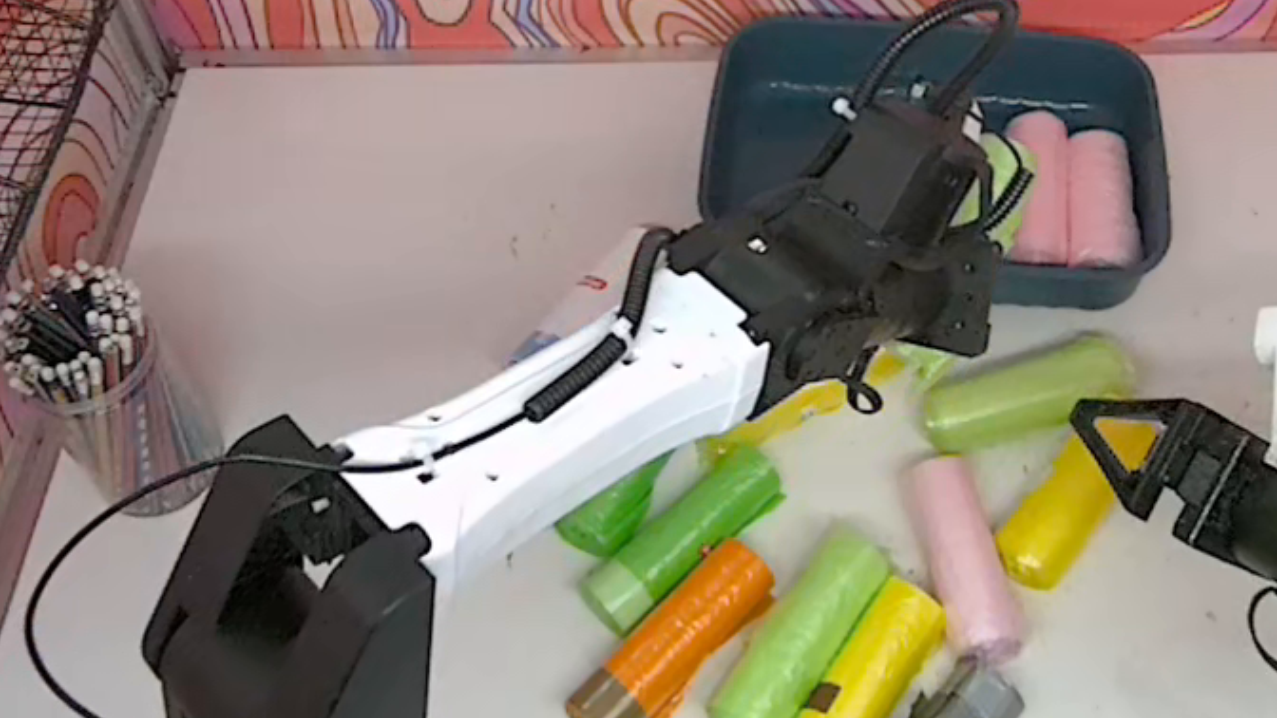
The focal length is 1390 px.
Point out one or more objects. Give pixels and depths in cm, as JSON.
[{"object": "pink roll", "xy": [1101, 219], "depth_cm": 106.6}, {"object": "clear cup of pencils", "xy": [75, 333], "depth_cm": 86.9}, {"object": "green roll beside yellow", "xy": [823, 603], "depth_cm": 86.8}, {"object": "thin pink trash bag roll", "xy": [956, 523], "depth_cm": 90.5}, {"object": "orange trash bag roll", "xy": [726, 591], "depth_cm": 87.7}]
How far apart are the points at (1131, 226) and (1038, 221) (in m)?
0.07
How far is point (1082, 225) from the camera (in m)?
1.06
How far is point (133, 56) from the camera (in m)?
1.21
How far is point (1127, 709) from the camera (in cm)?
86.9
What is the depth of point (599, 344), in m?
0.55
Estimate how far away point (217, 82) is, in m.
1.23
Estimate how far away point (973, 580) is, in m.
0.89
